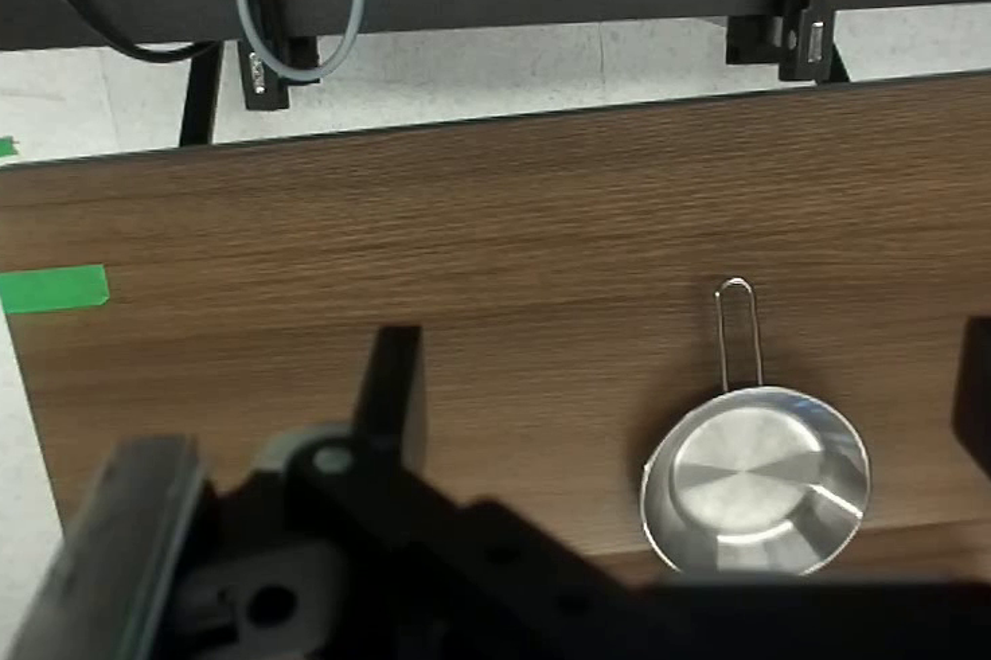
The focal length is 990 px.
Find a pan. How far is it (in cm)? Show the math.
Pixel: (755, 485)
Edge pixels: (688, 415), (868, 488)
Span in pixels = sqrt((868 - 688)**2 + (488 - 415)**2) = 194 px
Physical span ~ 12.1 cm
Distance from the camera = focal length * physical span / span in pixels = 990 * 12.1 / 194 = 61.7 cm
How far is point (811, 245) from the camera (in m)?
0.56
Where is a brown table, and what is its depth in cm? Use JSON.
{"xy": [519, 210], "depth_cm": 54.9}
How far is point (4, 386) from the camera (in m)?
1.33
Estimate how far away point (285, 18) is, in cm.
48.9
